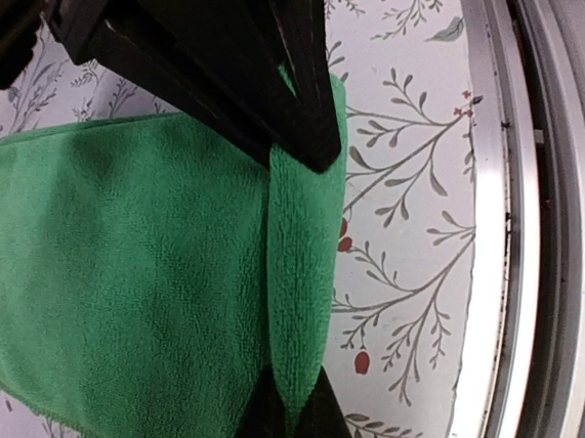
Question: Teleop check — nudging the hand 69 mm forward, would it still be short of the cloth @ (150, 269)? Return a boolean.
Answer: False

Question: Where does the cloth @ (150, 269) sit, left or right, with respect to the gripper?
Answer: left

